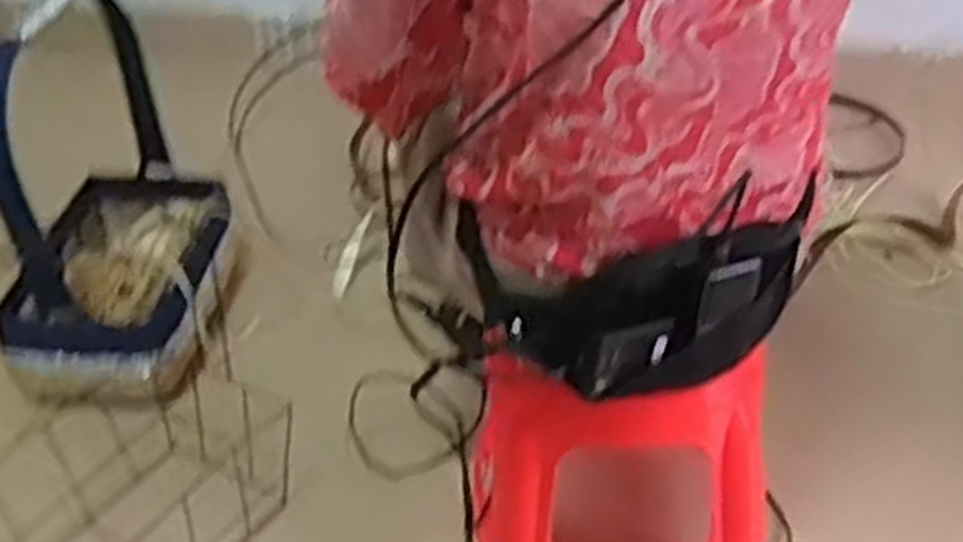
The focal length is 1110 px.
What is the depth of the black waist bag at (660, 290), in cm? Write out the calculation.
Edge pixels: (457, 240), (814, 201)
Physical size: about 31.3 cm
Size in pixels = sqrt((814 - 457)^2 + (240 - 201)^2) = 359 px
Distance = focal length * physical size / size in pixels = 1110 * 31.3 / 359 = 96.8 cm
